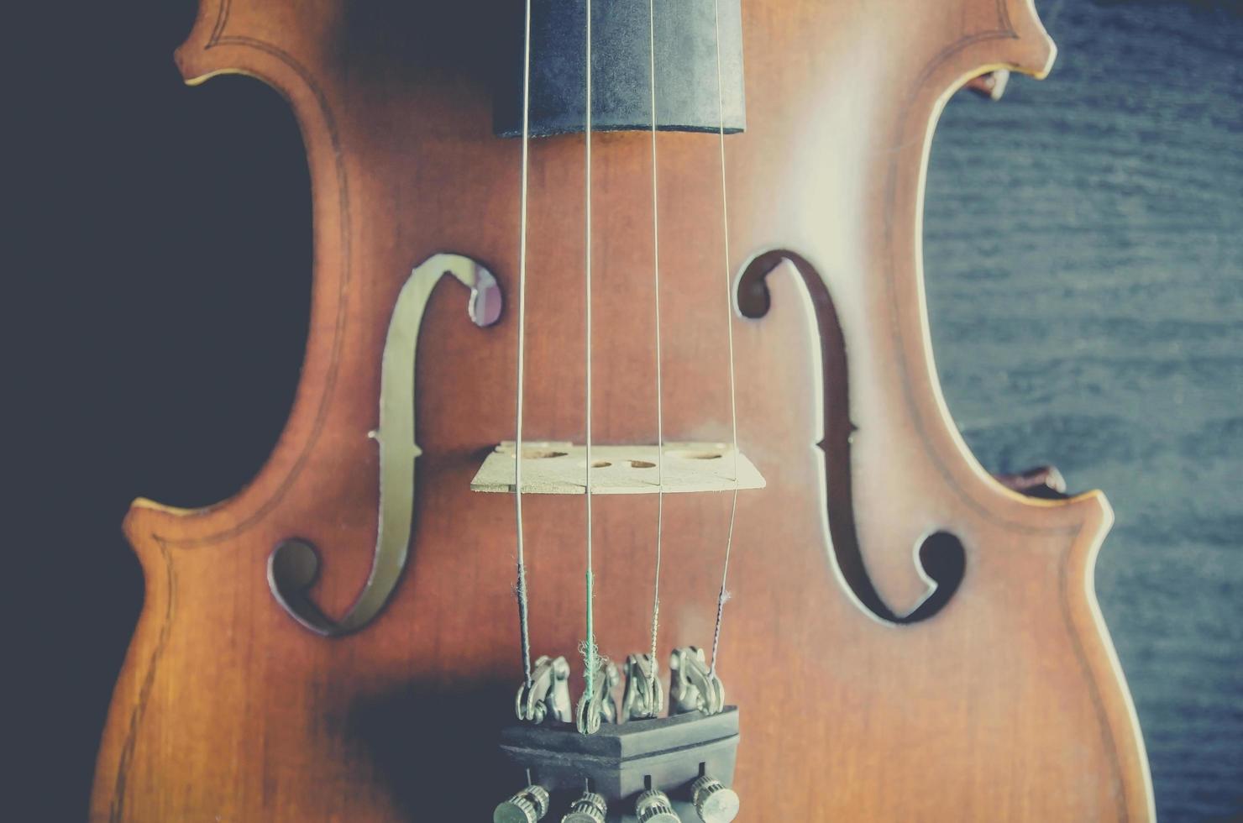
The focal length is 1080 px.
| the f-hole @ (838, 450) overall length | 0.073 m |
